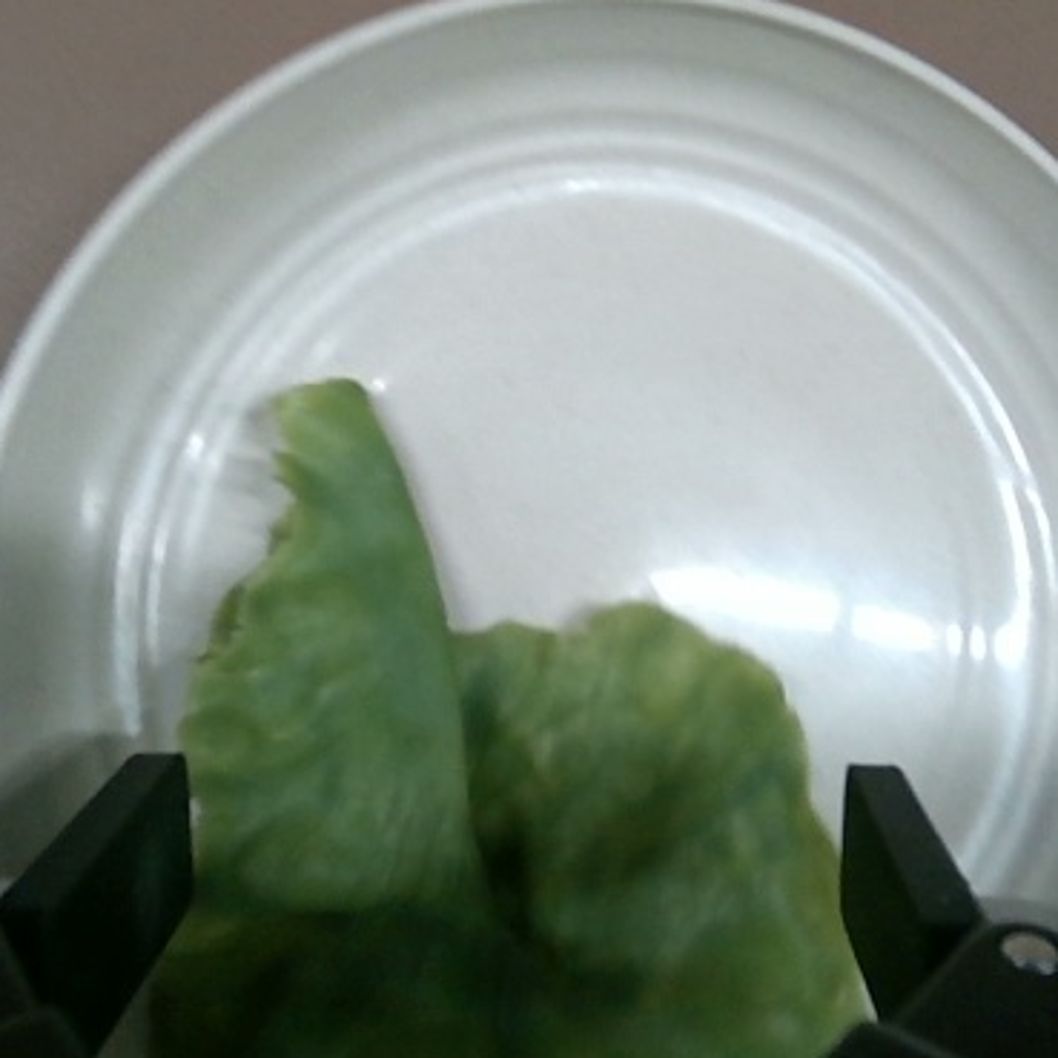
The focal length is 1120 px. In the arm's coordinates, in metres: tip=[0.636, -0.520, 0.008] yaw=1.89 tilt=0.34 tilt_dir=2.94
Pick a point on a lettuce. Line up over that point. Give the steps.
Lettuce: pixel (523, 815)
Where the gripper would land: (517, 816)
Offset right in the image ~ 0.000 m
Offset up in the image ~ 0.000 m
Image right, in the arm's axes = (cos(yaw), sin(yaw)) = (cos(1.89), sin(1.89)) = (-0.314, 0.949)
Image up, in the arm's axes = (-sin(yaw), cos(yaw)) = (-0.949, -0.314)
Move = offset right * image right + offset up * image up = 0.000 * (-0.314, 0.949) + 0.000 * (-0.949, -0.314) = (0.000, 0.000) m
Goal = tip + move = (0.636, -0.520) + (0.000, 0.000) = (0.636, -0.520) m
Distance to move = sqrt(0.000**2 + 0.000**2) = 0.000 m
Already lined up (within 0.02 m)? 0.000 < 0.02, so yes
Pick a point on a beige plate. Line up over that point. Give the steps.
Beige plate: pixel (809, 356)
Where the gripper would land: (517, 816)
Offset right in the image ~ 0.052 m
Offset up in the image ~ 0.073 m
Image right, in the arm's axes = (cos(yaw), sin(yaw)) = (cos(1.89), sin(1.89)) = (-0.314, 0.949)
Image up, in the arm's axes = (-sin(yaw), cos(yaw)) = (-0.949, -0.314)
Move = offset right * image right + offset up * image up = 0.052 * (-0.314, 0.949) + 0.073 * (-0.949, -0.314) = (-0.086, 0.026) m
Goal = tip + move = (0.636, -0.520) + (-0.086, 0.026) = (0.550, -0.494) m
Distance to move = sqrt((-0.086)**2 + 0.026**2) = 0.090 m
Already lined up (within 0.02 m)? 0.090 >= 0.02, so no
